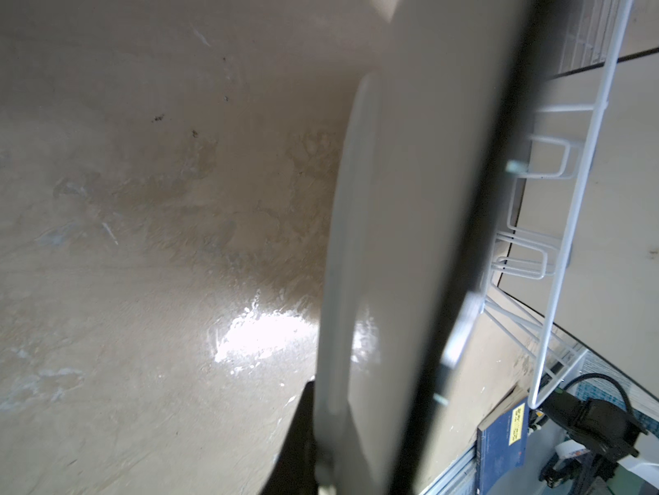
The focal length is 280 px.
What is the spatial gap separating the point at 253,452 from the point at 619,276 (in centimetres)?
31.8

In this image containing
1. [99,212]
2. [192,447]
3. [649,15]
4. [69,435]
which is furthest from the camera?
[649,15]

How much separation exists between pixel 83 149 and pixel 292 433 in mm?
148

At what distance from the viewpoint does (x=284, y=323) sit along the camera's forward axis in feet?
0.699

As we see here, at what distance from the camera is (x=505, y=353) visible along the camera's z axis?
0.458 m

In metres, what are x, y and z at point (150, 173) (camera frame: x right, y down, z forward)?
(-0.092, -0.036, 0.146)

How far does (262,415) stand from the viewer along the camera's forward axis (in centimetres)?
22.5

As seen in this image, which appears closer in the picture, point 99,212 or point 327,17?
point 99,212

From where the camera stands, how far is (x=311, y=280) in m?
0.216

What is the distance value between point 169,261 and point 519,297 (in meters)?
0.338

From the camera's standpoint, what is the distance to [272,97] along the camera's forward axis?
0.166 m

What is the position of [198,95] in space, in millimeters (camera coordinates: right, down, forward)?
(-69, -76, 147)

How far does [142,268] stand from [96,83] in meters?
0.086

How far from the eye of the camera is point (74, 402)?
158mm

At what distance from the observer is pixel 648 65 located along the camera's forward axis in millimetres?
187

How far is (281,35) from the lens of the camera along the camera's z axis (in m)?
0.160

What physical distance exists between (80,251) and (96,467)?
0.409 ft

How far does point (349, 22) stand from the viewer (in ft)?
0.582

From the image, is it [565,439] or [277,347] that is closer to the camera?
[277,347]

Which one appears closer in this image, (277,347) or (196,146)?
(196,146)

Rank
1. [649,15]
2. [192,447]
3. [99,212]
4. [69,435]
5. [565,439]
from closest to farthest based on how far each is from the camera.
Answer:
1. [99,212]
2. [69,435]
3. [192,447]
4. [649,15]
5. [565,439]

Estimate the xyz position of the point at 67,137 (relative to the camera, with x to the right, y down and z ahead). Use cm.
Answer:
(-11.8, -4.7, 12.7)

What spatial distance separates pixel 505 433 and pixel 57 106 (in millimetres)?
705
